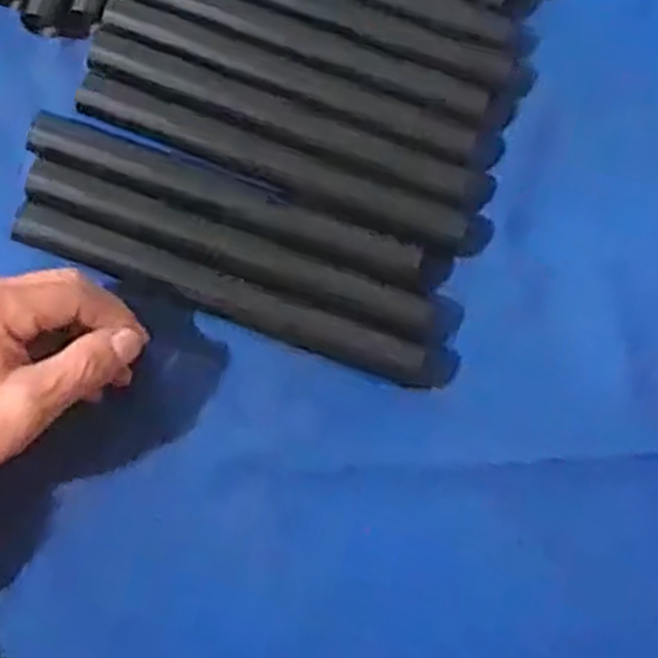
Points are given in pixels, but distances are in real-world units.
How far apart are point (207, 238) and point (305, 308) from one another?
63mm

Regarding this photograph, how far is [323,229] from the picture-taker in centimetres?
48.8

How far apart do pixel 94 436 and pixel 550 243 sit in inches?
10.45

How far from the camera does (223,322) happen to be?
1.577ft

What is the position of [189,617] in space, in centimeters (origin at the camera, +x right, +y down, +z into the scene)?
(-7.0, 13.7, 45.3)

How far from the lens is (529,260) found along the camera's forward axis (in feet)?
1.682

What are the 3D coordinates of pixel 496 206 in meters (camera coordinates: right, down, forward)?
(0.090, -0.071, 0.521)

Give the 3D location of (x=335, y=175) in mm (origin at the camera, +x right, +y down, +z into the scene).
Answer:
(2, -86, 502)

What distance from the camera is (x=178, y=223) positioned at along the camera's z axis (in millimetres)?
477

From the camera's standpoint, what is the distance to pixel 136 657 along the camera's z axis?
44.8 cm

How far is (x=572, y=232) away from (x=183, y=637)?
0.294 metres

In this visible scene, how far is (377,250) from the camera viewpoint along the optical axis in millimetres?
485

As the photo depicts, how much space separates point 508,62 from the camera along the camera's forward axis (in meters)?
0.510

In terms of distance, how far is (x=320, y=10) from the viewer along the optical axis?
53.0cm

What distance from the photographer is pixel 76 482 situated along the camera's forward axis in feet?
1.469
